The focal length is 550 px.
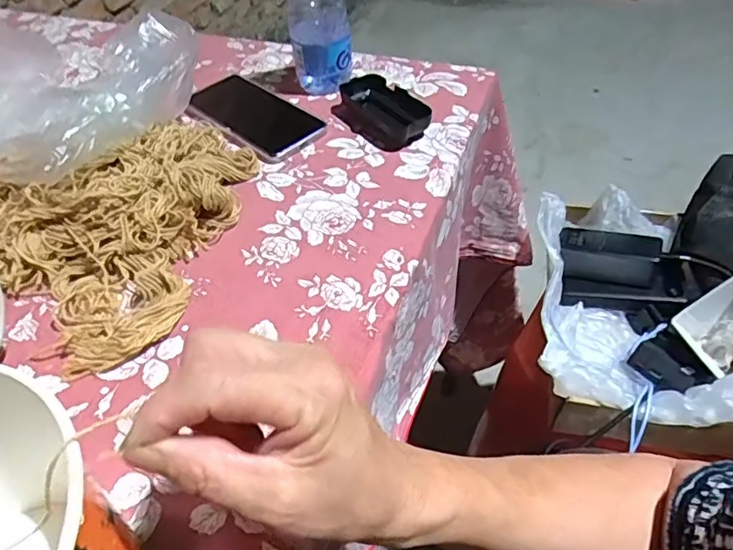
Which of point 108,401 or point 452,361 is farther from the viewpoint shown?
point 452,361

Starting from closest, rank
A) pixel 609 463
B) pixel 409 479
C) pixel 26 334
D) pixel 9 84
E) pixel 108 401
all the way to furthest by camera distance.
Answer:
pixel 409 479
pixel 609 463
pixel 108 401
pixel 26 334
pixel 9 84

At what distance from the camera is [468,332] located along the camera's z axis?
1.01 m

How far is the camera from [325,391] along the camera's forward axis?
210 mm

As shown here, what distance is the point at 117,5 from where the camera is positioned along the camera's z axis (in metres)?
1.59

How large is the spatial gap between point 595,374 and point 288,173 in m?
0.39

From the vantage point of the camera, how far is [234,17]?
6.947 ft

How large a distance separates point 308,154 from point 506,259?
374 mm

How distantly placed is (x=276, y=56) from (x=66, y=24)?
0.35 metres

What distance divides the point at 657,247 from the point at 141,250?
623mm

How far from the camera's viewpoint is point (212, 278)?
449 millimetres

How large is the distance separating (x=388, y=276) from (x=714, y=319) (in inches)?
17.52

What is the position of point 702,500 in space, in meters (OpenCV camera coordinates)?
(0.171, 0.115, 0.280)

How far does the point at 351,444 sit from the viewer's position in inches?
8.50

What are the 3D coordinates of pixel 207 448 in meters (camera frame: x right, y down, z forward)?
(-0.060, 0.066, 0.208)

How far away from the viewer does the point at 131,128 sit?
48.8cm

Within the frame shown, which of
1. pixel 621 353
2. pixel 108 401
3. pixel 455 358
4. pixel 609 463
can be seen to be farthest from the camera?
pixel 455 358

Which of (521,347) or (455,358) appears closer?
(521,347)

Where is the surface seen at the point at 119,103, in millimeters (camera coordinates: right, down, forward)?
(-219, -152, 488)

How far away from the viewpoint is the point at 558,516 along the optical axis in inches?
11.27

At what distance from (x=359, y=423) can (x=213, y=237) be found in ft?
0.99

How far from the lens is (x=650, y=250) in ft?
2.34

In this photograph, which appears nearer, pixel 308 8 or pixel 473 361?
pixel 308 8
